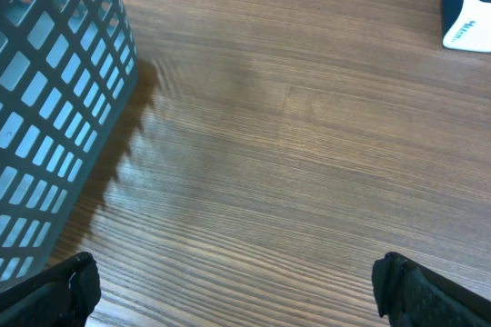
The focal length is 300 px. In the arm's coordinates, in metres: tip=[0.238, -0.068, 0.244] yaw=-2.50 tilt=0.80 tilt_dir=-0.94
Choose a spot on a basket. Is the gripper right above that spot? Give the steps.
Basket: at (43, 54)
Spot straight below the gripper: (236, 269)
Error right in the image ≈ -0.148 m
Error up in the image ≈ 0.149 m
Image right, in the arm's axes = (cos(yaw), sin(yaw)) = (cos(-2.50), sin(-2.50)) = (-0.801, -0.598)
Image up, in the arm's axes = (-sin(yaw), cos(yaw)) = (0.598, -0.801)
Move = error right × image right + error up × image up = -0.148 × (-0.801, -0.598) + 0.149 × (0.598, -0.801) = (0.208, -0.031) m
Goal = tip + move = (0.238, -0.068) + (0.208, -0.031) = (0.446, -0.099) m
Distance to move = √(0.208² + (-0.031)²) = 0.210 m
Lined up (within 0.02 m)? 0.210 ≥ 0.02, so no
